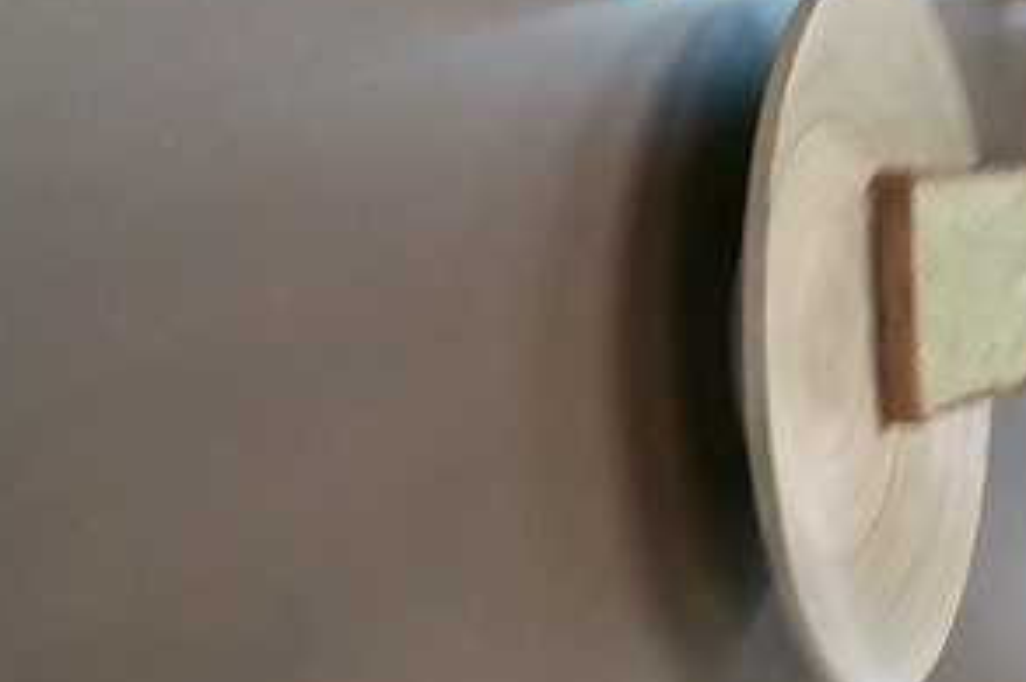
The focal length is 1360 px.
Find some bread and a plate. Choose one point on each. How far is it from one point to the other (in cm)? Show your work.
Bread: pixel (971, 288), depth ≈ 62.7 cm
Plate: pixel (835, 456), depth ≈ 57.7 cm
Gap across the image ≈ 10.8 cm
Depth gap = 62.7 − 57.7 = 5.0 cm
Total distance = √(gap across the image² + depth gap²) = √(10.8² + 5.0²) = 11.9 cm
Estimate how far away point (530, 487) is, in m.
0.404
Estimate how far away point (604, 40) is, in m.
0.434
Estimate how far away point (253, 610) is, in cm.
30.5
